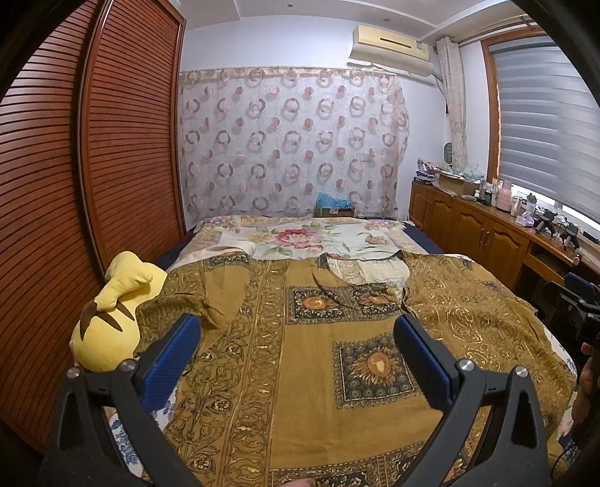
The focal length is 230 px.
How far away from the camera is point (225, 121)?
6.028 feet

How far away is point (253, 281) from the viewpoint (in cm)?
39.2

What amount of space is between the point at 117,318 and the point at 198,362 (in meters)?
0.348

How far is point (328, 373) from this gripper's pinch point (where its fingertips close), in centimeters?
14.8

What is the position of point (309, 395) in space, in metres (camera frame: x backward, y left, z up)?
(-0.205, -0.012, -0.150)

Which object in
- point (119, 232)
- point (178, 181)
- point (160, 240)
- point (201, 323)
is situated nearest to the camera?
point (201, 323)

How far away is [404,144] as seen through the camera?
2.008 m

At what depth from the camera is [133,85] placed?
0.585 m

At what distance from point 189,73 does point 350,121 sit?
1656mm

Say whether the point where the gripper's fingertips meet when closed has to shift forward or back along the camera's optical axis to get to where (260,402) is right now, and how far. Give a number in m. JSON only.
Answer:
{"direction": "forward", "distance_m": 0.063}

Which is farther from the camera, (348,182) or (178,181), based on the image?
(348,182)

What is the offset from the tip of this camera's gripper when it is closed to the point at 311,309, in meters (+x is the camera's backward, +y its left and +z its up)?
(-0.207, -0.022, -0.055)

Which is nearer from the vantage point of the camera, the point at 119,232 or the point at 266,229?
the point at 119,232

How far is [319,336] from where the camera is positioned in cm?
28.6

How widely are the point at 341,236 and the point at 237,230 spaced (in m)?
0.625

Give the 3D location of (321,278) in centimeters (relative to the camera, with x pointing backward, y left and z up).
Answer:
(-41.4, -4.3, -5.2)

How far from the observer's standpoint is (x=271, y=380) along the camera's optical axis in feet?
0.721

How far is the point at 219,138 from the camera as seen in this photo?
189.5 cm

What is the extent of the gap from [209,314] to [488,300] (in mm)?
478

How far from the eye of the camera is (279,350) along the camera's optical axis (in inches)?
10.39

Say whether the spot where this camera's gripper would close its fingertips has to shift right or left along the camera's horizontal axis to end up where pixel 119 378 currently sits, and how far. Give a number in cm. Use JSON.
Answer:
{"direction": "left", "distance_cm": 6.0}

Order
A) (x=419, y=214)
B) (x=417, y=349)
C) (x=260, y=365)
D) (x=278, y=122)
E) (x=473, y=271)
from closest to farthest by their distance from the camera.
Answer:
(x=417, y=349)
(x=260, y=365)
(x=473, y=271)
(x=278, y=122)
(x=419, y=214)

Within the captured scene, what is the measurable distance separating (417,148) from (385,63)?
977 mm

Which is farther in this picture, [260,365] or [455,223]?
[455,223]

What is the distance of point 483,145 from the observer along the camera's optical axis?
1.461m

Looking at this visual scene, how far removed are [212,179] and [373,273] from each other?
2.019 m

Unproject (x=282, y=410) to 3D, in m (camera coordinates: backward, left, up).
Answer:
(-0.187, 0.014, -0.158)
